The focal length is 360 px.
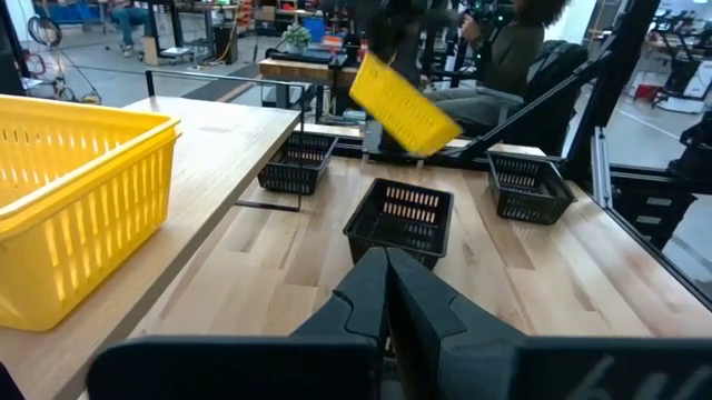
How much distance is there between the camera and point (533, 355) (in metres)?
0.04

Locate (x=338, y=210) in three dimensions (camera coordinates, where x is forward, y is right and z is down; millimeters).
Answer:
(550, -30, 12)

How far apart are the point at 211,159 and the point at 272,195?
0.855ft

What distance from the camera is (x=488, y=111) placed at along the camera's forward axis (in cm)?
184.9

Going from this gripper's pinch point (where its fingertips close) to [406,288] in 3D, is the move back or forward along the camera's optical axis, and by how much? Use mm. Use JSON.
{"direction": "back", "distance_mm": 32}

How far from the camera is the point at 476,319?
0.06 meters

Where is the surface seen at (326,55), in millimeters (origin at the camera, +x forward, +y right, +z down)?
(1813, -160, -747)

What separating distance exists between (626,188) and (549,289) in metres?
0.45

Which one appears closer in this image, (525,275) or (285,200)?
(525,275)

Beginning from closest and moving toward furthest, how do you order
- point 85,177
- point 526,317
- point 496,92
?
point 85,177
point 526,317
point 496,92

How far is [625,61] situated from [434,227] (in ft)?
1.47

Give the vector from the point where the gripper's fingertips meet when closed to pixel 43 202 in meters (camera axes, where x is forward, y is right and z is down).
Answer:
(0.023, -0.127, -0.019)

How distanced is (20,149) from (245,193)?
34.2cm

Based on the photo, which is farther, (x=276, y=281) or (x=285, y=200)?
(x=285, y=200)

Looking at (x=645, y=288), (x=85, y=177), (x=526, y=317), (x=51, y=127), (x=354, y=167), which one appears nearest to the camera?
(x=85, y=177)

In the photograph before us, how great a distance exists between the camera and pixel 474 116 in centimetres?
186.7

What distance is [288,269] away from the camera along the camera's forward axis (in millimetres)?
421

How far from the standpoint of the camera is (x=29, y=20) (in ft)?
11.44

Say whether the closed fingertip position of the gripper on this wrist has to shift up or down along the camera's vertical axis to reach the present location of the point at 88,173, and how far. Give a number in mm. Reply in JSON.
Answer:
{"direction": "up", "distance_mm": 31}

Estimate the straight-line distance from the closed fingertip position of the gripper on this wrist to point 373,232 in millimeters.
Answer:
393

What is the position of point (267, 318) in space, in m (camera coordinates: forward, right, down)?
(0.354, -0.089, 0.114)

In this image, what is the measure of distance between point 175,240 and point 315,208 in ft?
1.12

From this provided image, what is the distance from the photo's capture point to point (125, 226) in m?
0.18

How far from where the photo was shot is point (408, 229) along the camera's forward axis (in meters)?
0.52

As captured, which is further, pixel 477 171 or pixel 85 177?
pixel 477 171

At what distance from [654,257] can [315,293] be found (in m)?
0.48

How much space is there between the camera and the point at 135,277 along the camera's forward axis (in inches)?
7.14
